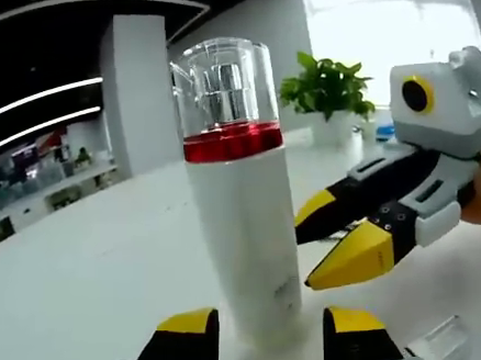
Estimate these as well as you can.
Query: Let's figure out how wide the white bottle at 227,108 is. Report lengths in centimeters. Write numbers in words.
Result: Four centimetres.
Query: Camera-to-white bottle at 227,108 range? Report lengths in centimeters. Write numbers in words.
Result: Nine centimetres.
